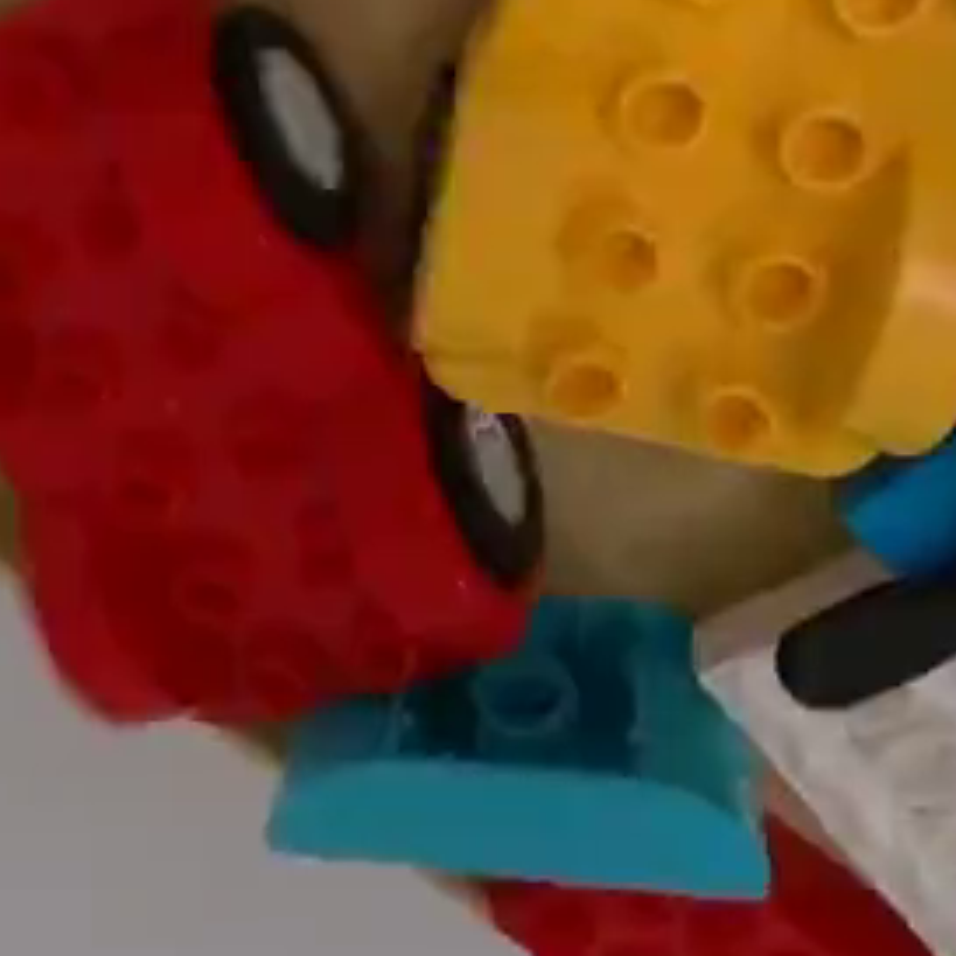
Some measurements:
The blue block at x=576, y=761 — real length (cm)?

5.6 centimeters.

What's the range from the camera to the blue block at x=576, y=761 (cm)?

16.7 centimeters.

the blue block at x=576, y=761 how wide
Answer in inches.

1.4 inches.

